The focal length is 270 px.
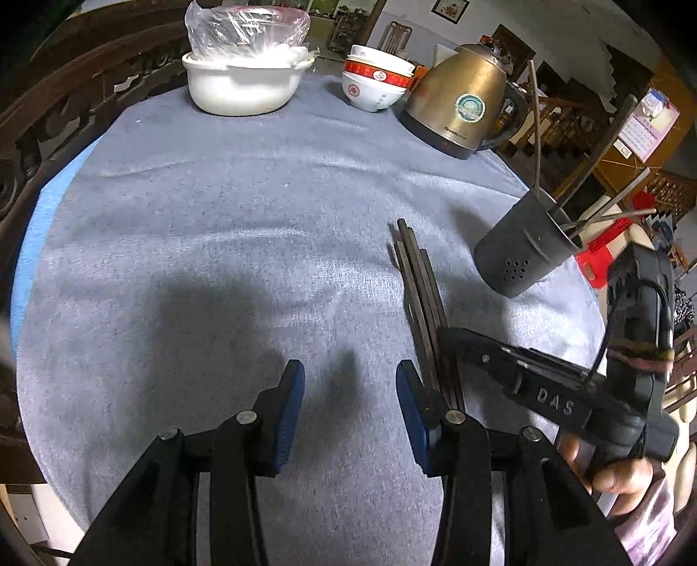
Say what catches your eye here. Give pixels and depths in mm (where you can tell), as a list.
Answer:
- chopsticks [420, 300]: 201 mm
- grey cloth [244, 209]: 193 mm
- white pot [245, 73]
- kettle [458, 96]: 303 mm

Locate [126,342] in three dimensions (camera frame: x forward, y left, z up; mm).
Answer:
(119, 133, -26)

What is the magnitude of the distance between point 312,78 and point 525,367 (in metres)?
0.597

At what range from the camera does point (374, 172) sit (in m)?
0.277

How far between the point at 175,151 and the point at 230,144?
0.197ft

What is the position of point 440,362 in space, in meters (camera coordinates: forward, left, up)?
(0.178, -0.066, -0.045)

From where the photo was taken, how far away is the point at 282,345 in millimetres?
155

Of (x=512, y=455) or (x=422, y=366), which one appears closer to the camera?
(x=512, y=455)

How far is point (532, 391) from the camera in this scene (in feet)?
0.321

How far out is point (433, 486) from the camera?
0.138 metres

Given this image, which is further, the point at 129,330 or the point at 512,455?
the point at 129,330

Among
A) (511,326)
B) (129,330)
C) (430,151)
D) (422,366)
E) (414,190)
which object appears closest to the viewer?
(129,330)

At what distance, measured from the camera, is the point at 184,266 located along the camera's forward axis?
155mm

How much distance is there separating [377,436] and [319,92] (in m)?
0.513

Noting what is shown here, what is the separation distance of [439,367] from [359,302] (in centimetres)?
7.4

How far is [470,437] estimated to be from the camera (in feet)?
0.205

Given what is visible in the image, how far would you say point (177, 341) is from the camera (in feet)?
0.435

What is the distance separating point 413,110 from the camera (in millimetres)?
364
